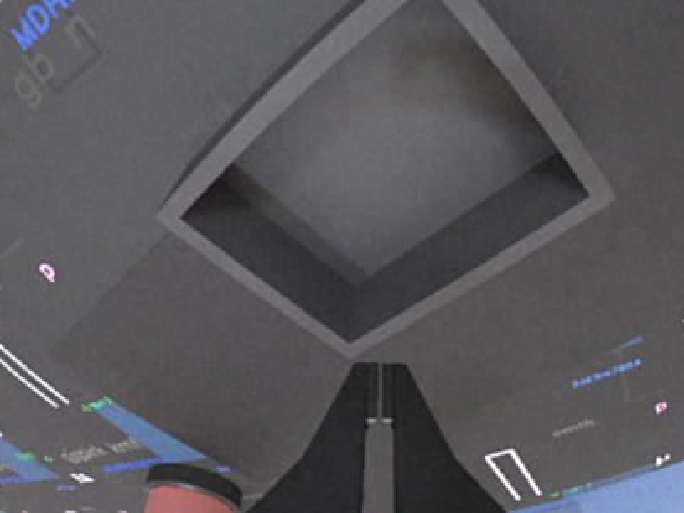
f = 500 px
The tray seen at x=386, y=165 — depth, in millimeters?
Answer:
About 187 millimeters.
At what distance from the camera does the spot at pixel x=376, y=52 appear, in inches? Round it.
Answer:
6 inches, roughly.
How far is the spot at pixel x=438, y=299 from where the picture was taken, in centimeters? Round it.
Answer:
Its depth is about 18 centimeters.
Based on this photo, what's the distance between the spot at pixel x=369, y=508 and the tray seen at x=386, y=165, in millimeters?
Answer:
That's roughly 347 millimeters.
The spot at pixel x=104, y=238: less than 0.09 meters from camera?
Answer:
No.
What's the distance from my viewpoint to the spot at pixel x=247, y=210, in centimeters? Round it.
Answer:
20 centimeters from the camera.
